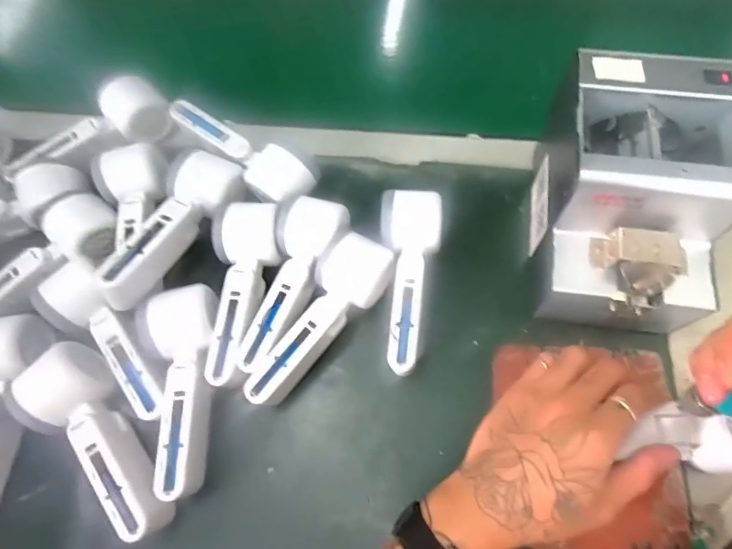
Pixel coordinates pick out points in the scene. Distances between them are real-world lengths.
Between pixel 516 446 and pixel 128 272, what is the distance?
31.4 centimetres

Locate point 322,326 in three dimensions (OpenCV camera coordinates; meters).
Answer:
(-0.035, 0.044, 0.383)

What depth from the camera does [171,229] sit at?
39.9cm

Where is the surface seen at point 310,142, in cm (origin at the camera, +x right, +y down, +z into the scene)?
(-5.7, -14.0, 48.4)

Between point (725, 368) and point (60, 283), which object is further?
point (60, 283)

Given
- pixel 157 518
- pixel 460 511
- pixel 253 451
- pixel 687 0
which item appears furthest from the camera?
pixel 687 0

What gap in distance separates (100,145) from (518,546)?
0.515m

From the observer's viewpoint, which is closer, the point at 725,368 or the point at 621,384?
the point at 725,368

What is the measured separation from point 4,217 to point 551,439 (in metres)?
0.515

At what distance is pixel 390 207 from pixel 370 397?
0.547 feet

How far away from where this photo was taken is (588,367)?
0.983 ft

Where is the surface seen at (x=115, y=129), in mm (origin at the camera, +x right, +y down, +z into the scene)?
(-252, -147, 483)

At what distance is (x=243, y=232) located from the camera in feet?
1.368

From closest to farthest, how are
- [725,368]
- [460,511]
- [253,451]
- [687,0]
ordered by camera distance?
[725,368] → [460,511] → [253,451] → [687,0]

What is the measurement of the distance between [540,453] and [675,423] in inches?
4.39

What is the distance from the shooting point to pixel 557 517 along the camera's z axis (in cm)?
26.5

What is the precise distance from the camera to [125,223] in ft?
1.396

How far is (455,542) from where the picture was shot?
27.3 cm

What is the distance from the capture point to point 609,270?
1.075 ft

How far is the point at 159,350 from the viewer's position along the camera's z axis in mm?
383

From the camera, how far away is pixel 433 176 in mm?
462

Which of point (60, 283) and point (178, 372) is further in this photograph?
point (60, 283)

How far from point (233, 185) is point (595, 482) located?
38.0 cm
